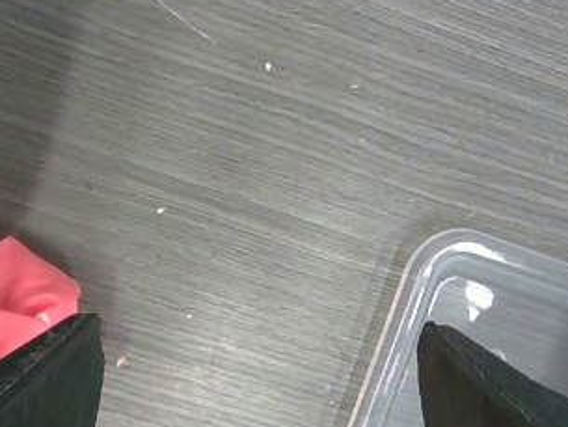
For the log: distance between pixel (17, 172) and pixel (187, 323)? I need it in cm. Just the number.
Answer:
9.2
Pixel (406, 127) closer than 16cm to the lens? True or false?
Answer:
False.
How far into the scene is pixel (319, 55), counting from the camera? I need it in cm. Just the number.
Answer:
30.4
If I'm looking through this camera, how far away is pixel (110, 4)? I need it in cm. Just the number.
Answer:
29.1
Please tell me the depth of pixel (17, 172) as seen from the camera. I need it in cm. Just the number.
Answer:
29.0
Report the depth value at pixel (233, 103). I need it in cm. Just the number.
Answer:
30.0
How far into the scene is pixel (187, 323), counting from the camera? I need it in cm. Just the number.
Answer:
30.4
